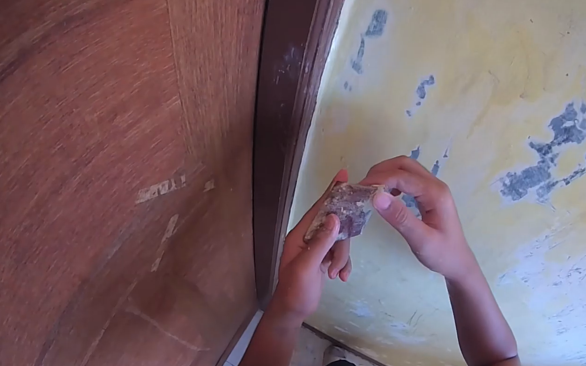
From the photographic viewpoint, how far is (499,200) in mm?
323

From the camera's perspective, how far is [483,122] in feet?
0.916

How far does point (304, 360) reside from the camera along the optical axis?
126.0 centimetres

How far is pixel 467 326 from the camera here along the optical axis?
0.968 ft

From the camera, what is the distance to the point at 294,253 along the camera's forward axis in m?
0.289

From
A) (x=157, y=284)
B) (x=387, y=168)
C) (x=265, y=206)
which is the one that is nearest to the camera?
(x=387, y=168)

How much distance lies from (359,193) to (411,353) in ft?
3.200

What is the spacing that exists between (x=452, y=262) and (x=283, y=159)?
11.11 inches

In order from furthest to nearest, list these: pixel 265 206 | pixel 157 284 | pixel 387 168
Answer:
pixel 265 206, pixel 157 284, pixel 387 168

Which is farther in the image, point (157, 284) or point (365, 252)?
point (365, 252)

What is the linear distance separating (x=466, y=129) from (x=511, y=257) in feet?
0.815

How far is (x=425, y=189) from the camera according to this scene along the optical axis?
0.251 meters

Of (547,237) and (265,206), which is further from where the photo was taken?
(265,206)

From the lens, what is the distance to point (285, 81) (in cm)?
33.5

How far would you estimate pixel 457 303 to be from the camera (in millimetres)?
296

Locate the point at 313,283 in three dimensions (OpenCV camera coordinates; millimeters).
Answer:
(20, 103, 281)

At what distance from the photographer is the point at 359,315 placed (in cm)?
86.2

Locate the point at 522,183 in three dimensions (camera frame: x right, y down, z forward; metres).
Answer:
(0.293, -0.011, 0.284)

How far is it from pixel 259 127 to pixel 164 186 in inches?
6.67

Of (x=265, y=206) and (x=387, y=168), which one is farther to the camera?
(x=265, y=206)

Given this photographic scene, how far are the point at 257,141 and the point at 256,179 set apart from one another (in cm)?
9.5

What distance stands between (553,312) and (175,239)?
0.716m

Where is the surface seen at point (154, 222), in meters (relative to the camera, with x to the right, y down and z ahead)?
(-0.166, 0.040, 0.311)
